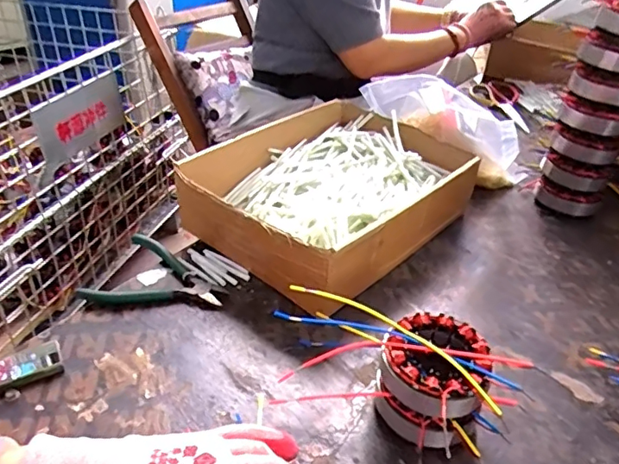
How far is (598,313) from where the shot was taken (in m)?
0.584

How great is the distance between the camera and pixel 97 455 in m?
0.321

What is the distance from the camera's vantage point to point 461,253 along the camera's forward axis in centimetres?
65.8

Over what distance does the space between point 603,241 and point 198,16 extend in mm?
1013

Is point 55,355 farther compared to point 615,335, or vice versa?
point 615,335

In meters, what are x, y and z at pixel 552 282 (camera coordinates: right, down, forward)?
(0.283, 0.059, 0.620)

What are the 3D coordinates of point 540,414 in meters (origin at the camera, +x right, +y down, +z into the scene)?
(0.202, 0.160, 0.465)

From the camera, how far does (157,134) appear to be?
1.361 m

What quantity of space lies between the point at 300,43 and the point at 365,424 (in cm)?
76.9

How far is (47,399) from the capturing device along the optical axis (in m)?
0.448

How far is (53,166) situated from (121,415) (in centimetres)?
72.5

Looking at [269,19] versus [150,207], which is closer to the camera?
[269,19]

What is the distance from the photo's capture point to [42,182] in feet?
3.335

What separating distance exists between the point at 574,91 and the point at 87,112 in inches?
35.11

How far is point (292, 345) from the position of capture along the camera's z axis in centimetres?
51.0

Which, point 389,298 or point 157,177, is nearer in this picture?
point 389,298

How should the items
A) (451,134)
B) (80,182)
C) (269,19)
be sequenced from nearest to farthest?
(451,134) → (269,19) → (80,182)

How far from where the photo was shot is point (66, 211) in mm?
1076

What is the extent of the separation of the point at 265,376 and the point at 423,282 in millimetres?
224

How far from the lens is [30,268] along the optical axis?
3.272 ft

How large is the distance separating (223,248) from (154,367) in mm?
178

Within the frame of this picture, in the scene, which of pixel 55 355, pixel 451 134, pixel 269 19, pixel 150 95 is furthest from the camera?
pixel 150 95

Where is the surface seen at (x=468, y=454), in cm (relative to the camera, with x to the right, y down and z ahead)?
(12.8, 18.0, 42.9)
